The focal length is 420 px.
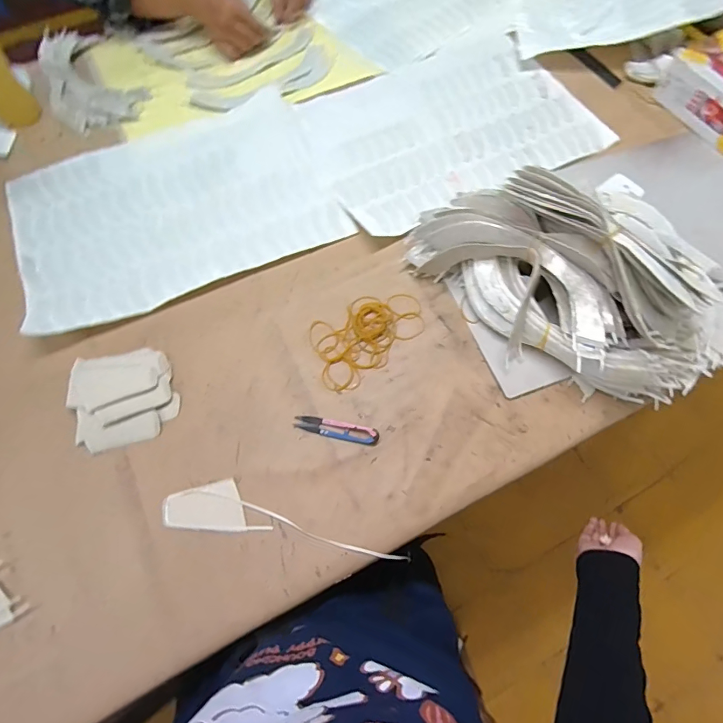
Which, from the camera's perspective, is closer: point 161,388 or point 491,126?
point 161,388

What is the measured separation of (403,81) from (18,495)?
2.615 feet

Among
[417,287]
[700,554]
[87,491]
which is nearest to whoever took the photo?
[87,491]

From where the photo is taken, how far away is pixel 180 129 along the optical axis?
65.6cm

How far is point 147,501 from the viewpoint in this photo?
0.471 metres

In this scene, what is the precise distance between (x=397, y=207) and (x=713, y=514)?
4.022ft

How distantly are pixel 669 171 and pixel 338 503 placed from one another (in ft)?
2.216

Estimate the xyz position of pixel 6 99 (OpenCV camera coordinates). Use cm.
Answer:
(-50.2, -37.1, 61.3)

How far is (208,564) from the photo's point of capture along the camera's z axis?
448 millimetres

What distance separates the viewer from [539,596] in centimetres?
104.0

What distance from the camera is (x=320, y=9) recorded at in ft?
2.517

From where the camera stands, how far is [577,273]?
1.551 feet

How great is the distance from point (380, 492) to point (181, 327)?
0.324 meters

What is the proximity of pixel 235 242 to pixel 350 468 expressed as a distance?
1.129 ft

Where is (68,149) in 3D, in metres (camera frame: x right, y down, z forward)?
(-0.444, -0.321, 0.653)

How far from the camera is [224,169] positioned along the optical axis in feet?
2.043

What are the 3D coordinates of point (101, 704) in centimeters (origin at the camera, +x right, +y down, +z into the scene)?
(-24.3, 32.2, 39.9)

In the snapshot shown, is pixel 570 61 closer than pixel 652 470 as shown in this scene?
Yes

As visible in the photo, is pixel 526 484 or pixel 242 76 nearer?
pixel 242 76

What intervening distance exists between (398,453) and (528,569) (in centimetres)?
83.1

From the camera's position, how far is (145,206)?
60.9cm

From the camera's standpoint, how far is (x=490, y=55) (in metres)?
0.714

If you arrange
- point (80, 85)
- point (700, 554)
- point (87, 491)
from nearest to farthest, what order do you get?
point (87, 491) < point (80, 85) < point (700, 554)
